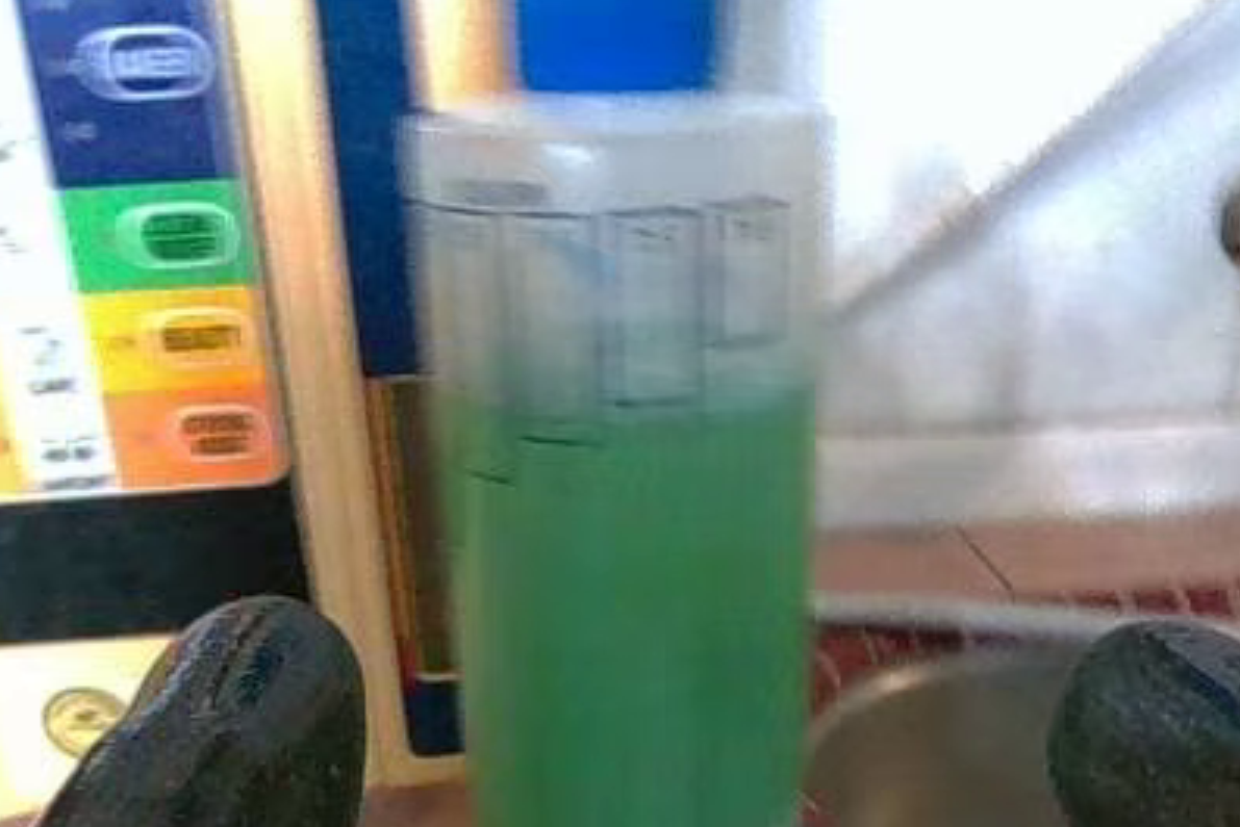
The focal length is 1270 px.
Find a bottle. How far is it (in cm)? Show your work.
Pixel: (632, 625)
Edge pixels: (445, 479), (810, 479)
Span in pixels = 810 - 445 = 365 px
Real span: about 5.5 cm
Depth = focal length * real span / span in pixels = 1270 * 5.5 / 365 = 19.1 cm
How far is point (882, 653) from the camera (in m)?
0.402
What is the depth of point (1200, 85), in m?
0.421
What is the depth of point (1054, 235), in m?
0.438
